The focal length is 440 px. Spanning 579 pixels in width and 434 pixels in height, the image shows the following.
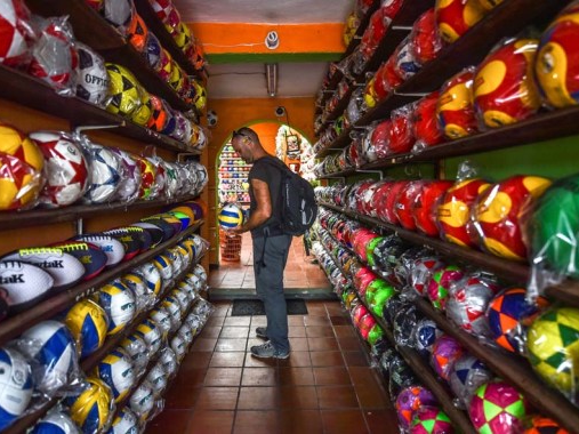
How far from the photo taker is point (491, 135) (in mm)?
1629

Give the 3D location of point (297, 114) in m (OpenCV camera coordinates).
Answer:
(0.15, -1.98, 8.52)

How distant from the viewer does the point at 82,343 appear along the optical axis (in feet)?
6.14

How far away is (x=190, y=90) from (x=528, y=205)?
3669mm

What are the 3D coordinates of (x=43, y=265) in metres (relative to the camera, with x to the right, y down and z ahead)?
(-0.94, 0.19, 1.64)

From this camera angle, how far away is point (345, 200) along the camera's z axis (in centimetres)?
454

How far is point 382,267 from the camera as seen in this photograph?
10.3ft

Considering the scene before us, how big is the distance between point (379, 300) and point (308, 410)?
0.92 metres

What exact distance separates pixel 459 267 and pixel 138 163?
1.89 meters

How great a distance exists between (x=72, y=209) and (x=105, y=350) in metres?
0.72

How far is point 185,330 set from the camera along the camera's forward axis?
3800 mm

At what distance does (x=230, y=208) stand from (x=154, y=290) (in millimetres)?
1441

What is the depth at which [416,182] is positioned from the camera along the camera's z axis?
8.37 feet

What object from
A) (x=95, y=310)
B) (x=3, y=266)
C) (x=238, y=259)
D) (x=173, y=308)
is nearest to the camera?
(x=3, y=266)

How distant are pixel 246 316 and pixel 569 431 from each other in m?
4.26

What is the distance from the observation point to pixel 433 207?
2.10 metres

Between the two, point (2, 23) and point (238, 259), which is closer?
point (2, 23)

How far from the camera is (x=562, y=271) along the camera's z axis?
3.92 ft

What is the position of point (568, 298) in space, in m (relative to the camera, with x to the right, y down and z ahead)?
(0.71, 0.21, 1.16)

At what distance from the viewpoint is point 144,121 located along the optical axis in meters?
2.86

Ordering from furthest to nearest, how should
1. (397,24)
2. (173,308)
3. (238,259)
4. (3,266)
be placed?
(238,259) > (173,308) > (397,24) > (3,266)

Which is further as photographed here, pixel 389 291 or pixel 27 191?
pixel 389 291

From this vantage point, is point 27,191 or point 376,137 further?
point 376,137
